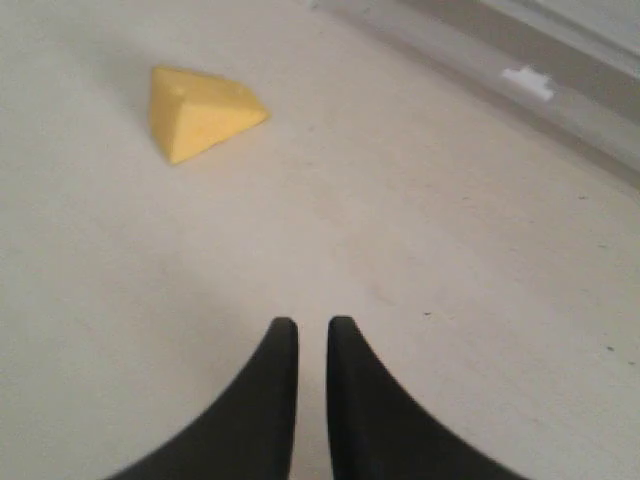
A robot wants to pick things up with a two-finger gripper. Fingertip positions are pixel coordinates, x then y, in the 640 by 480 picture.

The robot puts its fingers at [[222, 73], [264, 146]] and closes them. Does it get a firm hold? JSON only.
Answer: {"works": true}

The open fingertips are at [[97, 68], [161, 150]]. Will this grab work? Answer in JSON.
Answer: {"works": false, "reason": "slips"}

